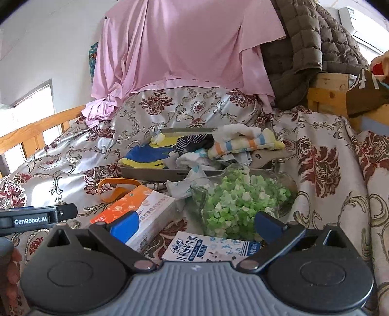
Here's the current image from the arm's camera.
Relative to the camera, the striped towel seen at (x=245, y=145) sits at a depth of 33.1 centimeters.
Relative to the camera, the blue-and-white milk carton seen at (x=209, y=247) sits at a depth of 19.6 centimeters.
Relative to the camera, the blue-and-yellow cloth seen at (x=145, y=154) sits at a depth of 49.7 centimeters.
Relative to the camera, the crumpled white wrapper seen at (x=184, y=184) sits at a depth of 30.1 centimeters.
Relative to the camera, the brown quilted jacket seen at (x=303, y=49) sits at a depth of 46.4 centimeters.
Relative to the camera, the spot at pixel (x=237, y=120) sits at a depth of 60.8 centimeters.
